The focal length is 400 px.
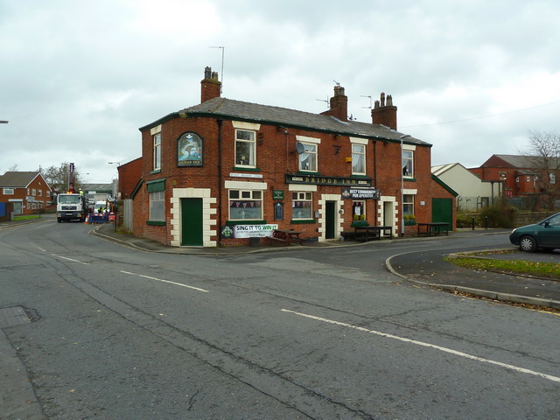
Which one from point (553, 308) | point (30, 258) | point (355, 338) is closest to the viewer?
point (355, 338)

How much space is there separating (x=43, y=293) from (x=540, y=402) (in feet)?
28.9

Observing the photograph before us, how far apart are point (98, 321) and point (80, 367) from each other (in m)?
1.90

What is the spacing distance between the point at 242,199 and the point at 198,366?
1608 centimetres

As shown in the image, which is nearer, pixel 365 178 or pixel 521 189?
pixel 365 178

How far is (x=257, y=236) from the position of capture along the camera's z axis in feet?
67.9

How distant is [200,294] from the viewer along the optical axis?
8.45 metres

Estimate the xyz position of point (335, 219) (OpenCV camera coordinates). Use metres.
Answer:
(3.31, 0.55, 23.97)

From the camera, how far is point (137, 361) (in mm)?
4738

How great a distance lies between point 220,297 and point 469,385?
203 inches

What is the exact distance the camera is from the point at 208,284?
9617 millimetres

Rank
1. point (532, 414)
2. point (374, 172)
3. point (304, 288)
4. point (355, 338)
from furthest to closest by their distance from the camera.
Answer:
point (374, 172) > point (304, 288) > point (355, 338) > point (532, 414)

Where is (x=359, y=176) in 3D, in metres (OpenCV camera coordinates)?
(4.87, -2.07, 24.80)

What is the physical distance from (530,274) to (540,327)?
16.0 feet

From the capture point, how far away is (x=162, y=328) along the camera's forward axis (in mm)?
6035

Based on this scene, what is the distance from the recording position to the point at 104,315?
22.1ft

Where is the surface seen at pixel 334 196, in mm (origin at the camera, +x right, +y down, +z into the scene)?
(3211, -796, 23656)

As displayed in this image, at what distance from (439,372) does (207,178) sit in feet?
53.3

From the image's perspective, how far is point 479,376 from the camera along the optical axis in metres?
4.37

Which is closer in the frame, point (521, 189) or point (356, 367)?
point (356, 367)

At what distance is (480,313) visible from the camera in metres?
7.29

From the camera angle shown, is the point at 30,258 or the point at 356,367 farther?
the point at 30,258

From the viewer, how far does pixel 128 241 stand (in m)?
21.6
